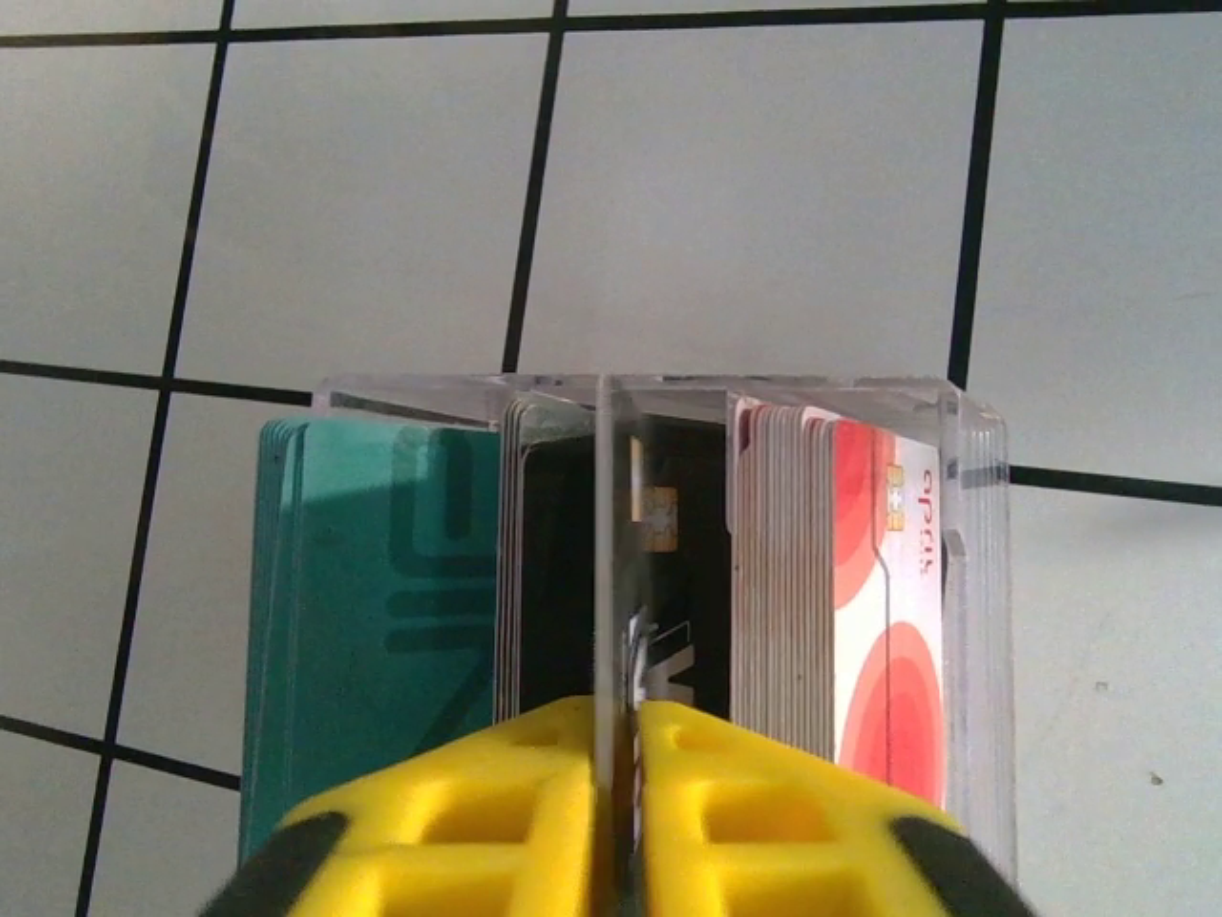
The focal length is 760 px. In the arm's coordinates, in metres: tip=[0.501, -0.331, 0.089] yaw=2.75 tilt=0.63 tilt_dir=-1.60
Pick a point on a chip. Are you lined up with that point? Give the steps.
Chip: pixel (661, 520)
Spot straight below the gripper: (701, 659)
Offset right in the image ~ 0.002 m
Offset up in the image ~ 0.028 m
Image right, in the arm's axes = (cos(yaw), sin(yaw)) = (cos(2.75), sin(2.75)) = (-0.924, 0.382)
Image up, in the arm's axes = (-sin(yaw), cos(yaw)) = (-0.382, -0.924)
Move = offset right * image right + offset up * image up = 0.002 * (-0.924, 0.382) + 0.028 * (-0.382, -0.924) = (-0.013, -0.025) m
Target = tip + move = (0.501, -0.331) + (-0.013, -0.025) = (0.488, -0.356) m
Distance to move = sqrt((-0.013)**2 + (-0.025)**2) = 0.028 m
Lined up (within 0.02 m)? 0.028 >= 0.02, so no
